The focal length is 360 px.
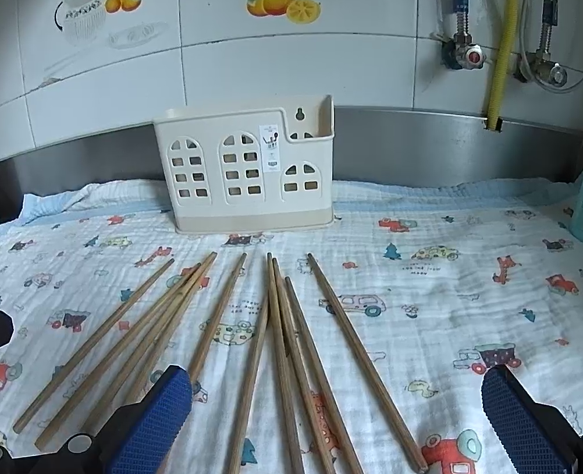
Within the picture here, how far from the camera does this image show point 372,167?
1.637 ft

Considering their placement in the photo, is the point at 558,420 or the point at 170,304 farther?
the point at 170,304

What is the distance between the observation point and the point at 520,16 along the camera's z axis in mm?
355

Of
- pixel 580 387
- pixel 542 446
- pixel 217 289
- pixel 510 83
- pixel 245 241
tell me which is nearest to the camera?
pixel 542 446

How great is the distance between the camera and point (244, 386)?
0.738ft

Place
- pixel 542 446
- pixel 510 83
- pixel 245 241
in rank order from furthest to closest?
pixel 510 83
pixel 245 241
pixel 542 446

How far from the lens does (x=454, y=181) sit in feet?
1.63

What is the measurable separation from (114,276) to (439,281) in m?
0.33

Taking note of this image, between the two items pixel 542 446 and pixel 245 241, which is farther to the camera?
pixel 245 241

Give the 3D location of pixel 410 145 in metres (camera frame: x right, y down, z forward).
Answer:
(0.165, -0.132, 0.476)

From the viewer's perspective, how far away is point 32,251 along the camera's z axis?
0.42 meters

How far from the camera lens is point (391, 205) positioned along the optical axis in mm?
449

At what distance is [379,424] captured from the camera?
196mm

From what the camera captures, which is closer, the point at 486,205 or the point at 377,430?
the point at 377,430

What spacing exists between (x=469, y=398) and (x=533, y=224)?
0.30 meters

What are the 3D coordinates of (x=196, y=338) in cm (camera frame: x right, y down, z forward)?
(-7.8, 8.0, 27.4)

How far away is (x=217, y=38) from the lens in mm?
445

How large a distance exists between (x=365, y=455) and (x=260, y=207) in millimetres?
281

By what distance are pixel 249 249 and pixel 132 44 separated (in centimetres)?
37.3

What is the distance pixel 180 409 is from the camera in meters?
0.10

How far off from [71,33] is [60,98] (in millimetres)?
113

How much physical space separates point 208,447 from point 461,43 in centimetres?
51.0

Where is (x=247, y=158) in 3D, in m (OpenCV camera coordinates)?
(-0.047, -0.082, 0.367)
